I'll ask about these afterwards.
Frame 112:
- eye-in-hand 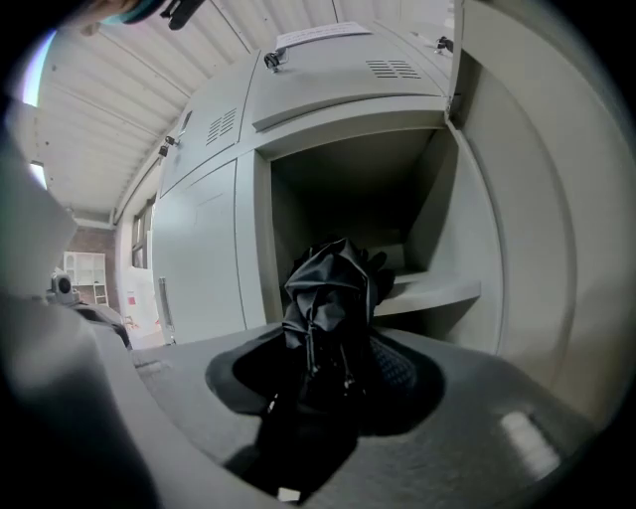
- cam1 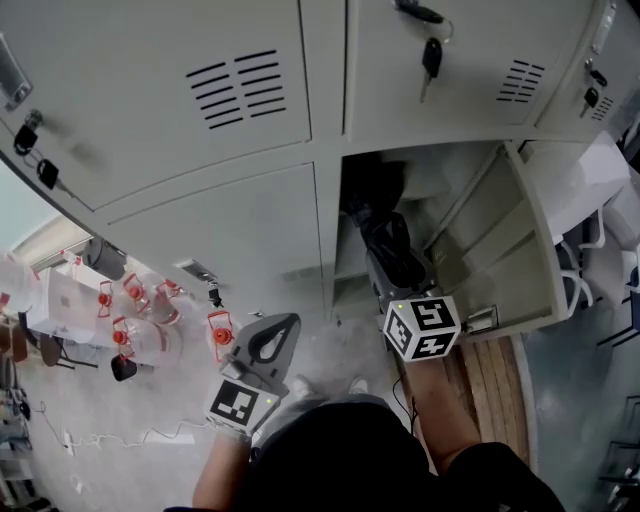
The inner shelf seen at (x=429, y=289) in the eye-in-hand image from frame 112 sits 6.5 in from the camera.
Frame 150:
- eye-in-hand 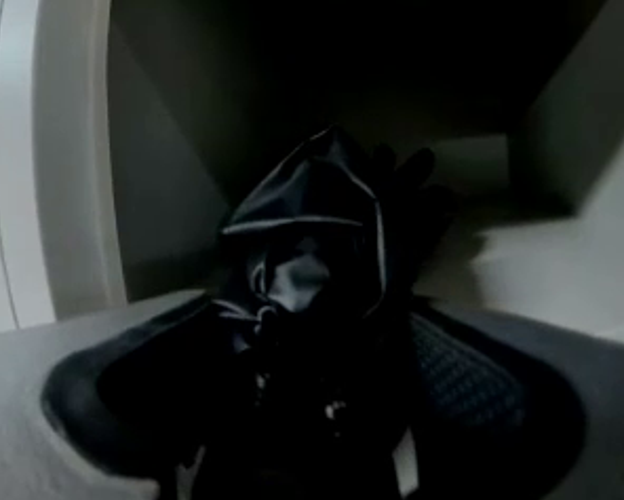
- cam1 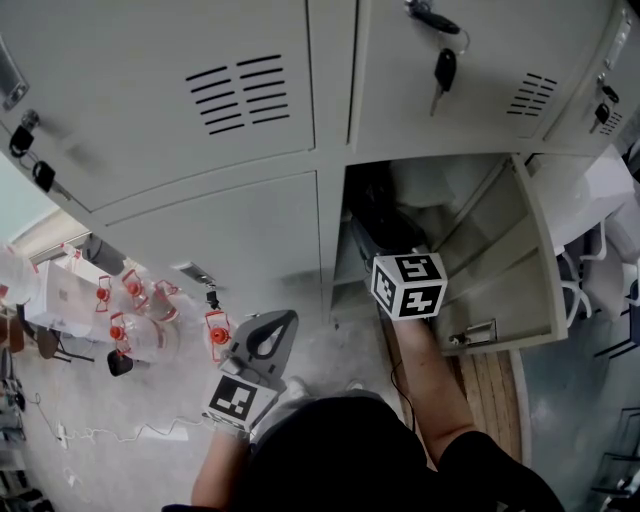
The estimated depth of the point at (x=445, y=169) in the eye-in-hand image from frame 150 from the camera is 16.6 in.
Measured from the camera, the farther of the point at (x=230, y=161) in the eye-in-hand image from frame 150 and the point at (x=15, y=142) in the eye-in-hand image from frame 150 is the point at (x=230, y=161) in the eye-in-hand image from frame 150.
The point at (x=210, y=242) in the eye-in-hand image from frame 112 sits 6.9 in from the camera.
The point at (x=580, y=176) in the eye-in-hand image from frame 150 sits 9.0 in from the camera.
